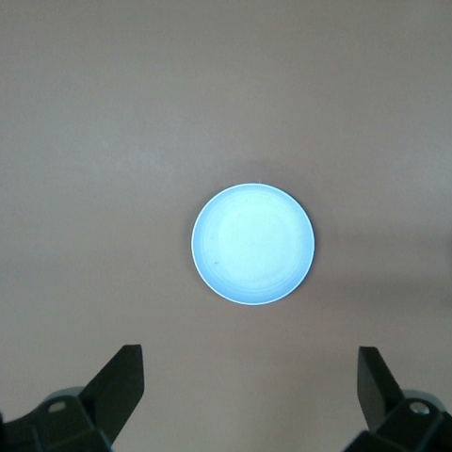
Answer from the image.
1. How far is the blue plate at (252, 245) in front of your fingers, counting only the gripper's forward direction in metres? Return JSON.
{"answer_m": 0.445}
